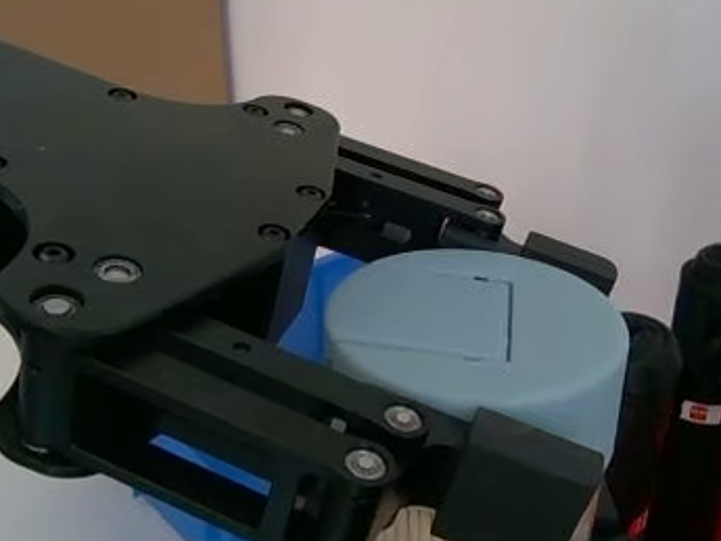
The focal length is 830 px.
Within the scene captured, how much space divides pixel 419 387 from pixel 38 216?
0.056m

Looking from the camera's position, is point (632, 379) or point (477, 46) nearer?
point (632, 379)

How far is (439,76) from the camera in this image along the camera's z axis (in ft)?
2.183

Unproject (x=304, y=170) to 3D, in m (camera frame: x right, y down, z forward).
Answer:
(-0.010, -0.017, 0.143)

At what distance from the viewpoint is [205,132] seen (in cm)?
14.5

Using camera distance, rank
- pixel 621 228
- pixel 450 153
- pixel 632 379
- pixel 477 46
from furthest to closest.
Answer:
pixel 450 153, pixel 477 46, pixel 621 228, pixel 632 379

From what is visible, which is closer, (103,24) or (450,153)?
(450,153)

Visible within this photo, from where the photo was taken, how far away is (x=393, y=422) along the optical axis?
0.351 ft

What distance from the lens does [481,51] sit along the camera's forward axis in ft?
2.034

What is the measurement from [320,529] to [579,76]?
509 millimetres

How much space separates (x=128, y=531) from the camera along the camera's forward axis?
1.421 feet

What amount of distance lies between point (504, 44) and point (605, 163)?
0.390ft

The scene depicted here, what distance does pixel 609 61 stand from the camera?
1.763 feet

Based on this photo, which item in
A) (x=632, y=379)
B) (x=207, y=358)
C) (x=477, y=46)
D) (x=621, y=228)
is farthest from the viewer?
(x=477, y=46)

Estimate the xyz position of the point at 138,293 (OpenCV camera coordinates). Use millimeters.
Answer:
(-28, 3, 106)

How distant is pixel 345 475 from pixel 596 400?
0.035m

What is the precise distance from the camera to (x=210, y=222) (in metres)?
0.123

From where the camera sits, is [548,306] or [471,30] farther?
[471,30]

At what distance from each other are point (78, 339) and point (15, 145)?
0.142 feet

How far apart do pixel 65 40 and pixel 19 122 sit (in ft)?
2.325

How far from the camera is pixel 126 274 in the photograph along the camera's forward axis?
10.9cm

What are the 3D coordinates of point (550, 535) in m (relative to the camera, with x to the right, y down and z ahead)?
(0.024, 0.033, 0.102)

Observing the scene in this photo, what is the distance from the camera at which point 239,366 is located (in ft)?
0.343
